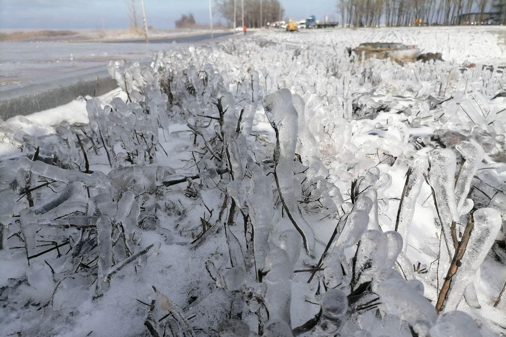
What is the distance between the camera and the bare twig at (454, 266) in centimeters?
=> 47.6 centimeters
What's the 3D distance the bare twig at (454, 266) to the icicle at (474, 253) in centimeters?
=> 3.9 centimeters
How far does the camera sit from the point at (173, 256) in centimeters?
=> 60.1 centimeters
